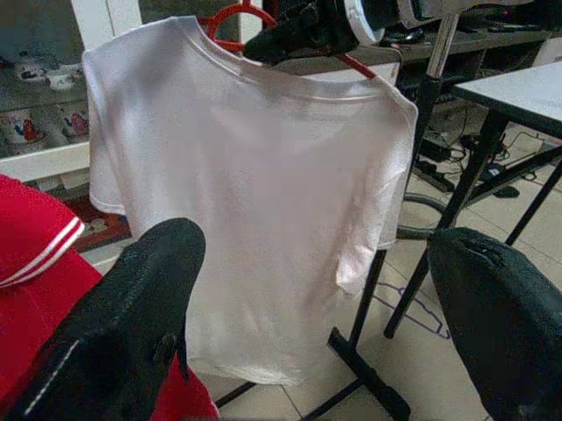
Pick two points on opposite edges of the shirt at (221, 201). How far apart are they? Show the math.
Actual span ≈ 36.2 cm
Endpoints: (91, 159), (375, 252)
Span in the image = √((375 − 91)² + (252 − 159)²) = 299 px
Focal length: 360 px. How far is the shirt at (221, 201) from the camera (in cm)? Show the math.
Distance = focal length × actual span ÷ span in the image = 360 × 36.2 ÷ 299 = 43.6 cm
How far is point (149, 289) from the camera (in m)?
0.069
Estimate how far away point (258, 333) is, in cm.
59.8
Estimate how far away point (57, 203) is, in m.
0.211
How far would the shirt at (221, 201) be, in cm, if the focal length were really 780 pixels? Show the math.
Distance = focal length × actual span ÷ span in the image = 780 × 36.2 ÷ 299 = 94.4 cm
